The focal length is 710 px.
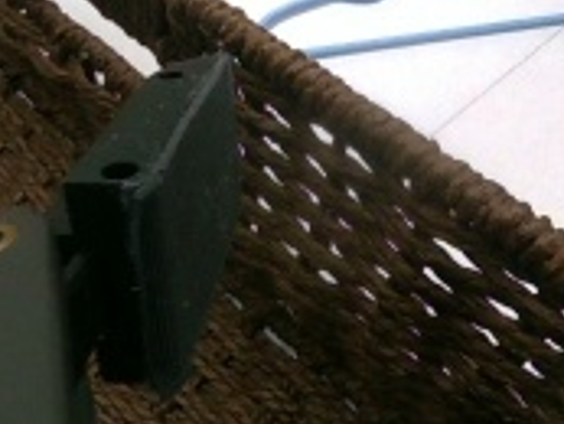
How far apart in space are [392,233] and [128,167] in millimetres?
85

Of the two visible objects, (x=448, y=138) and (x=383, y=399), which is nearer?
(x=383, y=399)

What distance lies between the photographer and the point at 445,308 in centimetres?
15.6

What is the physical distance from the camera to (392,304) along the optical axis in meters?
0.171

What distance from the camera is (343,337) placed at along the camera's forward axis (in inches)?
7.96

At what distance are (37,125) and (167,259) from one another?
0.765 feet

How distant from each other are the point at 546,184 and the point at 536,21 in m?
0.105

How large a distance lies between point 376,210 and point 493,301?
3.3 cm

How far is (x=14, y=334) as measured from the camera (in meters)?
0.068

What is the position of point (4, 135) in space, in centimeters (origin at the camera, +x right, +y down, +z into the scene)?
(-10.7, -3.1, 29.7)

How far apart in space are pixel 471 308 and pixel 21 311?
10.3 cm

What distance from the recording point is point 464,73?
0.315 meters

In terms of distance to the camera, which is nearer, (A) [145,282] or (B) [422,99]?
(A) [145,282]

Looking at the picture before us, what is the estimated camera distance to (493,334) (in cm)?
14.7

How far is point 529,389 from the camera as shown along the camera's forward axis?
0.483 feet

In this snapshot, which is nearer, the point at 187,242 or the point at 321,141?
the point at 187,242

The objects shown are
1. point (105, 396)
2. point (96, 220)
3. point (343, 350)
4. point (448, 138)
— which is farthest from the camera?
point (448, 138)

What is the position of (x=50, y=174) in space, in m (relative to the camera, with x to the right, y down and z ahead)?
(-0.086, -0.015, 0.284)

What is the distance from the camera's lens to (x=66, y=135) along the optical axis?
0.291 meters

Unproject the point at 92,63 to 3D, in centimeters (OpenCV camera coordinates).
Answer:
(-6.0, -4.9, 24.0)

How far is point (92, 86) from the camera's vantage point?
0.242 m

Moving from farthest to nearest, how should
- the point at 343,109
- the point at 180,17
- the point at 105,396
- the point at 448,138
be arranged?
the point at 448,138 > the point at 105,396 > the point at 180,17 > the point at 343,109

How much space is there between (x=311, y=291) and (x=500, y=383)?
0.200 feet
